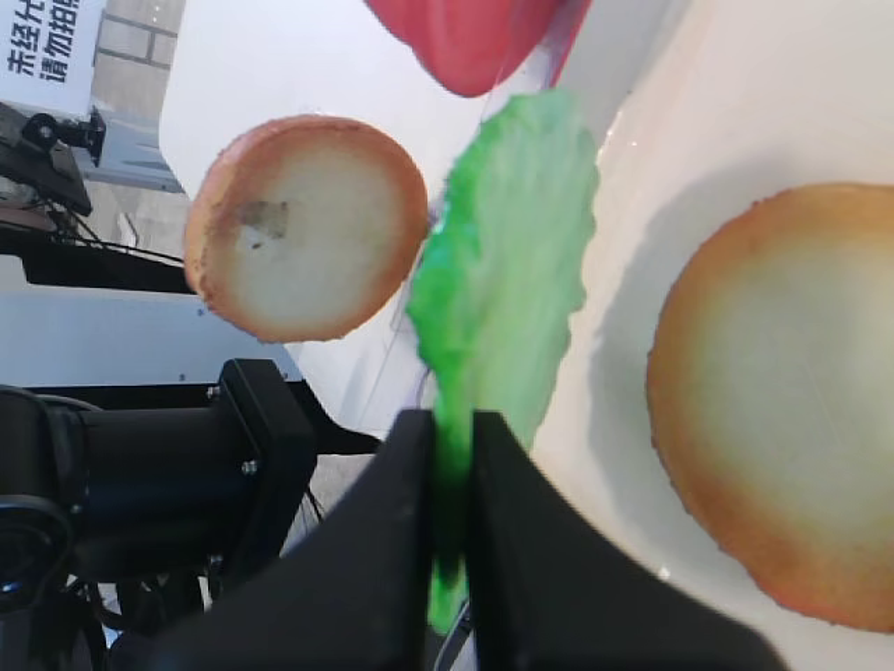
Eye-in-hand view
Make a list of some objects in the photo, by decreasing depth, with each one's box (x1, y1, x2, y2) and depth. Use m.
- red plastic object: [367, 0, 567, 96], 0.210 m
- white plate: [534, 0, 894, 671], 0.194 m

